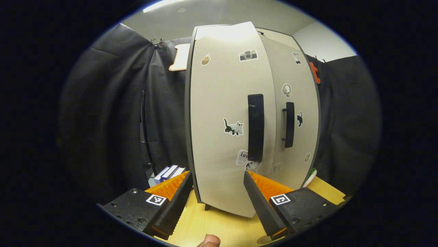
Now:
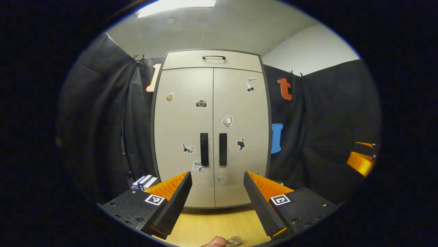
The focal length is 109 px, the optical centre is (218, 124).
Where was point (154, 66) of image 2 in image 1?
[176, 46]
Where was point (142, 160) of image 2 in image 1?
[165, 148]
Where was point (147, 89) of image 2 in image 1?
[171, 68]
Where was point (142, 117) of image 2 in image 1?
[165, 98]
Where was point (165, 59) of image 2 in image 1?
[196, 30]
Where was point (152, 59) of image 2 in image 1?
[172, 42]
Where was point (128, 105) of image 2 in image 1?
[148, 87]
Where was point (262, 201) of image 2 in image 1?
on the gripper
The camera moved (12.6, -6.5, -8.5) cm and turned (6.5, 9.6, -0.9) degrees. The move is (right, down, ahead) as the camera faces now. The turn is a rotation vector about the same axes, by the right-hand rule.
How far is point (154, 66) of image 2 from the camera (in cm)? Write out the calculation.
Same point in image 1: (176, 46)
Lens distortion: too large to triangulate
Depth by eye ≈ 69.1 cm
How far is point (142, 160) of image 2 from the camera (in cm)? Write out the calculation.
Same point in image 1: (165, 148)
Lens distortion: too large to triangulate
Depth by eye ≈ 67.5 cm
